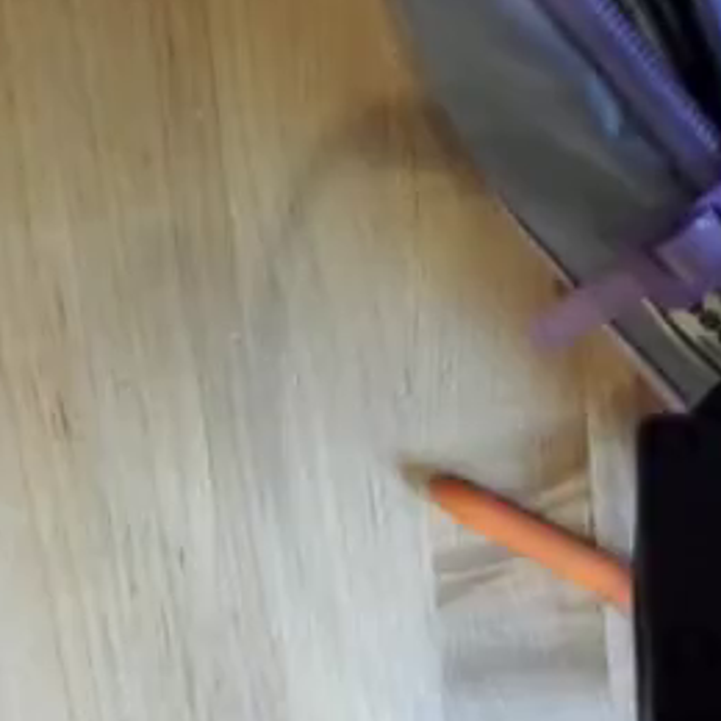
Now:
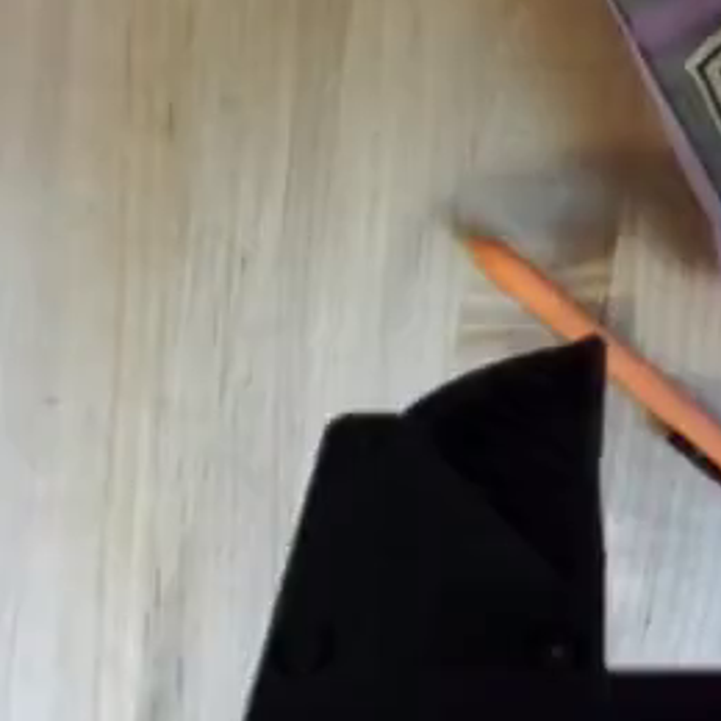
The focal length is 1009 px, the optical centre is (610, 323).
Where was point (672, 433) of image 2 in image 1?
hidden
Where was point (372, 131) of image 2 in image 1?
[292, 385]
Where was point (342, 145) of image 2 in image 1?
[261, 407]
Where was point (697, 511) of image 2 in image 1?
out of view
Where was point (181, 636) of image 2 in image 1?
out of view
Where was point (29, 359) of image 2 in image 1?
out of view
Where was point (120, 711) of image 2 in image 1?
out of view
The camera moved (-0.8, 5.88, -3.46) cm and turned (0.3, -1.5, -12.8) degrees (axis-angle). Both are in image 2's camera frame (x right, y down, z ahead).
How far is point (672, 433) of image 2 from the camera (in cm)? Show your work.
In image 1: hidden, so can't triangulate
Estimated depth ≈ 30.3 cm
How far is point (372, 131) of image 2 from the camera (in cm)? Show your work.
In image 1: (292, 385)
Lens distortion: small
With the camera's turn undone = (292, 385) rotated by (-0.3, 1.5, 12.8) degrees = (314, 321)
Disparity in y = 321 − 131 = 190 px
Pixels from centre = 321 − 323 = -2 px
Depth = (focal length × move down − pixels from centre × move ahead) / disparity = (1009 × 5.88 − (-2) × (-3.46)) / 190 = (5932.92 − 6.92) / 190 = 5926 / 190 = 31.2 cm
